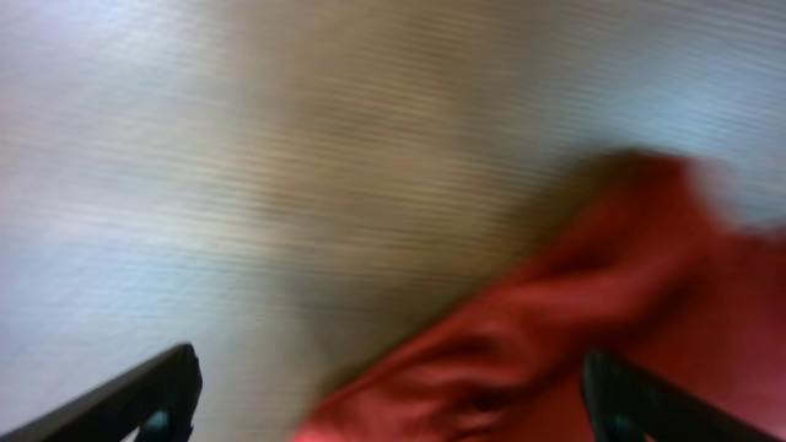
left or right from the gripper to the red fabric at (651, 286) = right
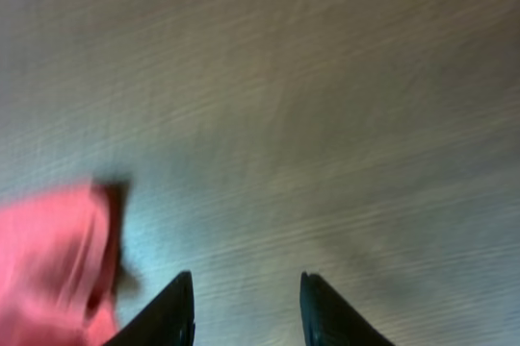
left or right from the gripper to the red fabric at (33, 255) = left
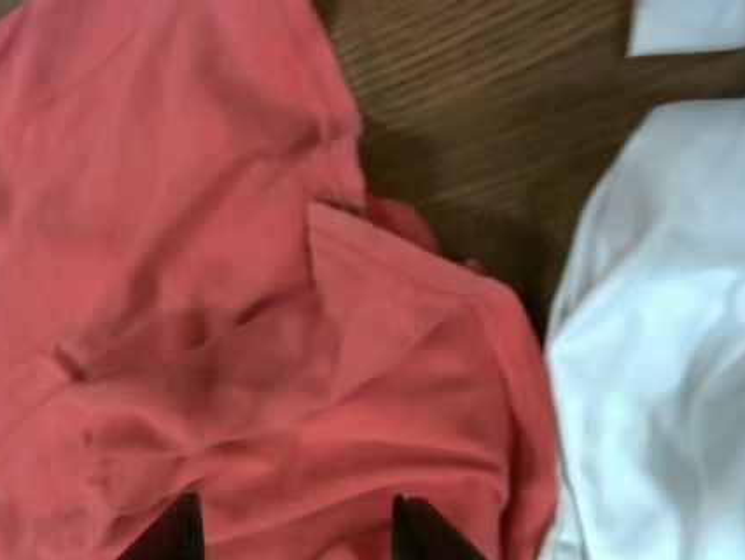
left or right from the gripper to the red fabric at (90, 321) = left
